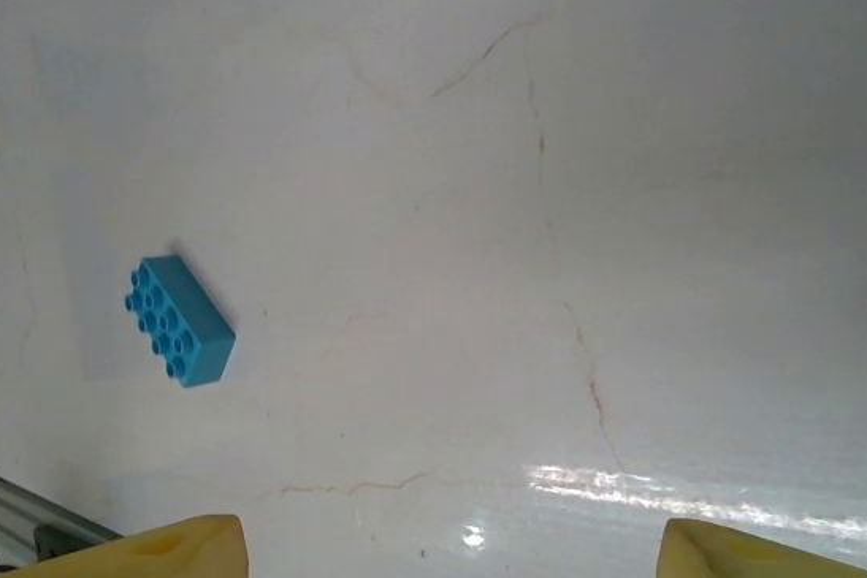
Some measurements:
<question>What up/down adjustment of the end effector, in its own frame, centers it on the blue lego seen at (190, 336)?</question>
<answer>Down by 0.062 m</answer>
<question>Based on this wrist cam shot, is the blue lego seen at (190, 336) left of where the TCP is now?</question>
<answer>Yes</answer>
